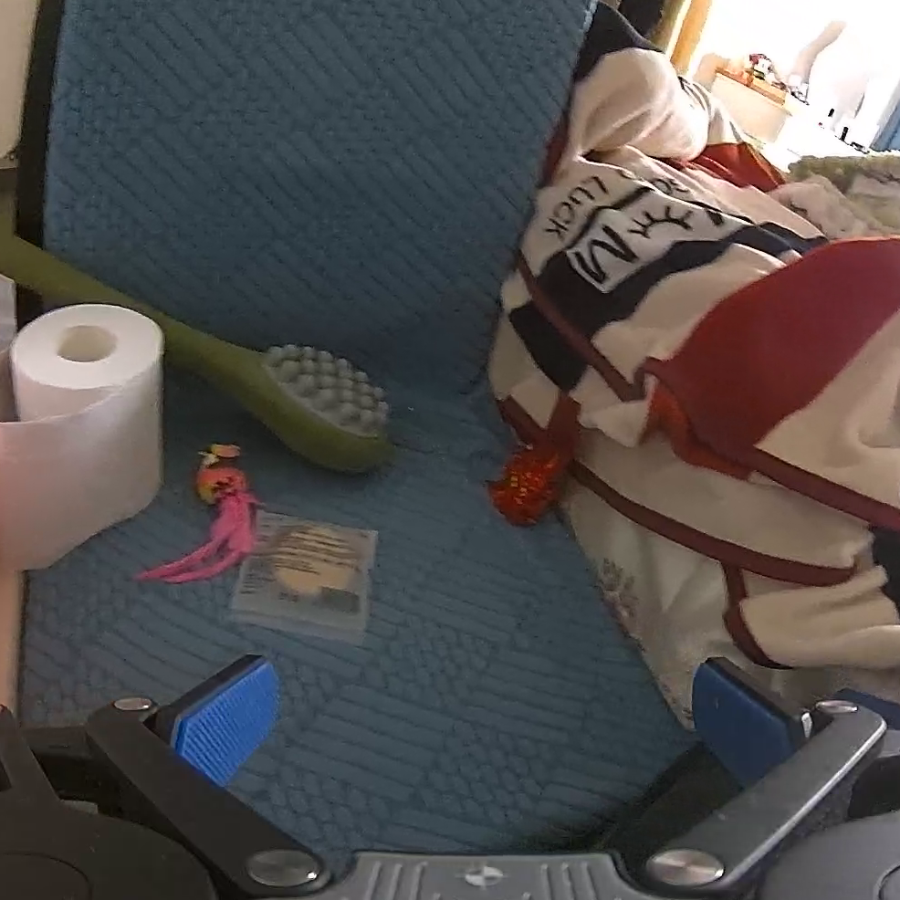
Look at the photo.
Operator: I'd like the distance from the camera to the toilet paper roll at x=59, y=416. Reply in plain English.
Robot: Looks like 29.1 centimeters.
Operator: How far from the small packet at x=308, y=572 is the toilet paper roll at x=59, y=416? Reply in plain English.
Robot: Somewhere around 17.0 centimeters.
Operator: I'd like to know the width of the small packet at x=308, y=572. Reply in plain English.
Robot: Around 7.7 centimeters across.
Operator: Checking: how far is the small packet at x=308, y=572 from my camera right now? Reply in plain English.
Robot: It's roughly 39.5 centimeters from the lens.
